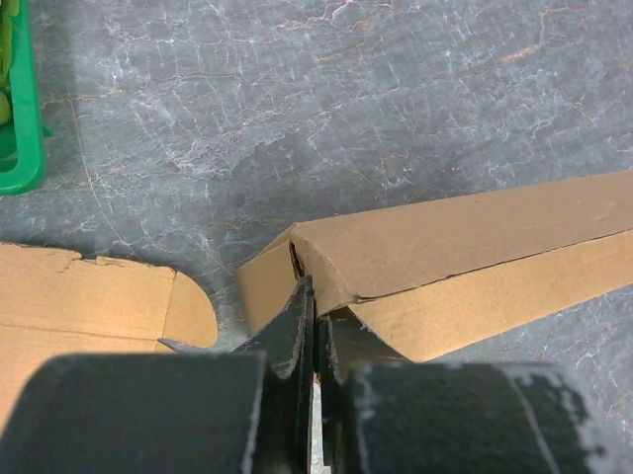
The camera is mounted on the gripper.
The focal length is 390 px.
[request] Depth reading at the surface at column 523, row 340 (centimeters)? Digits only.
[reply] 42.4
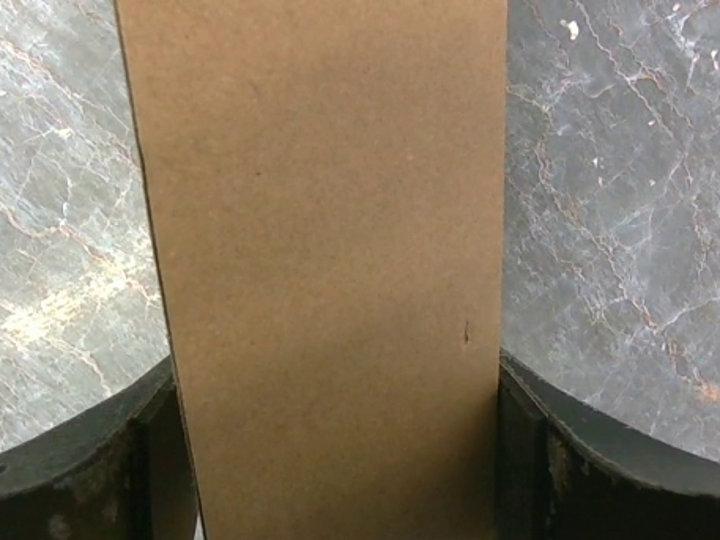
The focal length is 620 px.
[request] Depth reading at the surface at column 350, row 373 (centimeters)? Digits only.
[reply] 8.7
